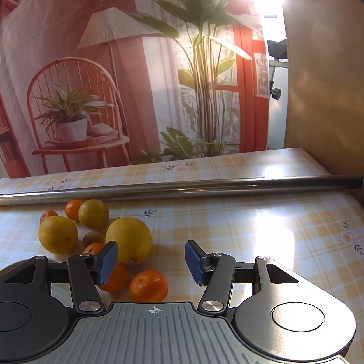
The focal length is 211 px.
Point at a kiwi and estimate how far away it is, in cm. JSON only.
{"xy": [93, 238], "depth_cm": 27.1}
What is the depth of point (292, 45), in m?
0.32
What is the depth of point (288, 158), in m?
0.40
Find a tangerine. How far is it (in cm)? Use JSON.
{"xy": [149, 286], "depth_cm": 19.2}
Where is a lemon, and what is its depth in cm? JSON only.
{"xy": [129, 241], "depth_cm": 22.5}
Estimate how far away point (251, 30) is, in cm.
42.7
